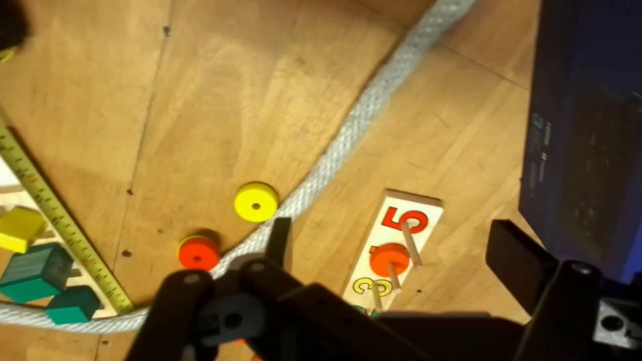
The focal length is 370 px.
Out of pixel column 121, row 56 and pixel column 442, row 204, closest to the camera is pixel column 121, row 56.
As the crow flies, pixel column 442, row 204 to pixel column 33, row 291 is 365 mm.
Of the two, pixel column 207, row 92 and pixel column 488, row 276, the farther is pixel column 488, row 276.
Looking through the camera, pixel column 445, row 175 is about 315 mm away.
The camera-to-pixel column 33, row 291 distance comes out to 318 mm.
